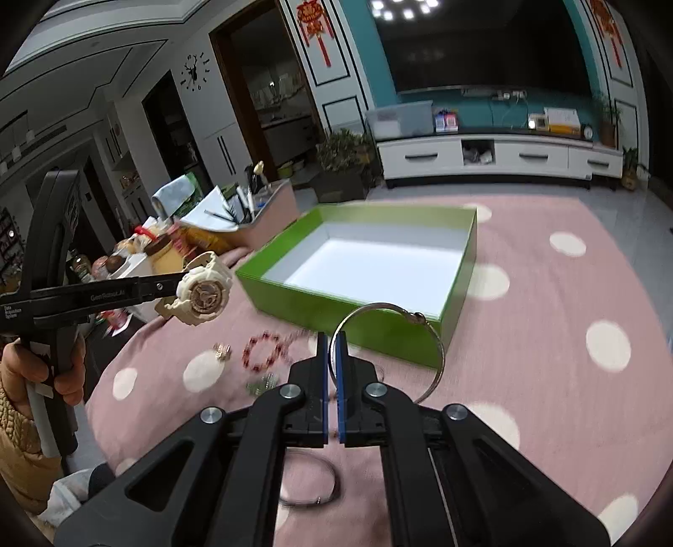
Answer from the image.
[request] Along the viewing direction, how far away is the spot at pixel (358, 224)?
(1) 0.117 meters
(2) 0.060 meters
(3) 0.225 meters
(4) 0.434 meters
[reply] (4)
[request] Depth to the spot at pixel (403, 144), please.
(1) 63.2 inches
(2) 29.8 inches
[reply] (1)
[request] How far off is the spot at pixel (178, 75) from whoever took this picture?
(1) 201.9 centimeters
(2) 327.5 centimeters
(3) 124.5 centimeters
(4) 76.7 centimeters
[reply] (1)
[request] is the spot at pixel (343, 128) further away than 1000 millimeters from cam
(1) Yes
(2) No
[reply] (1)
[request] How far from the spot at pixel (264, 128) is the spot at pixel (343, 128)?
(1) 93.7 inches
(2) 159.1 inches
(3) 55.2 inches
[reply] (3)
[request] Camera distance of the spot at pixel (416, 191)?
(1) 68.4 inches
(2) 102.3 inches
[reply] (1)
